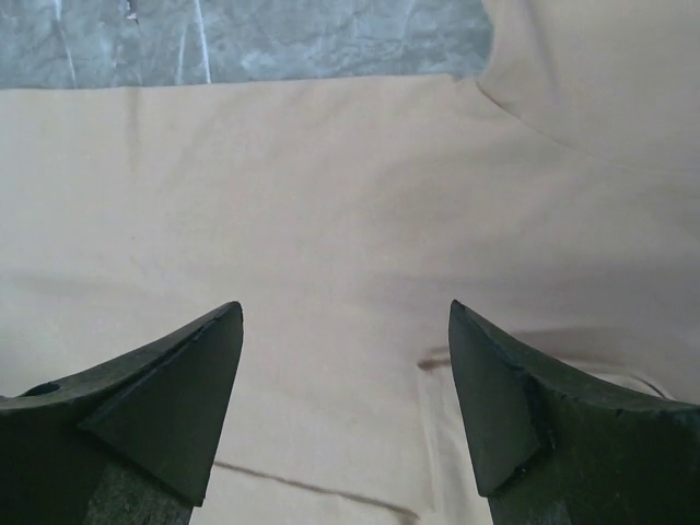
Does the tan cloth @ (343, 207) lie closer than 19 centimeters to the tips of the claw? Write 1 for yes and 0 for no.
1
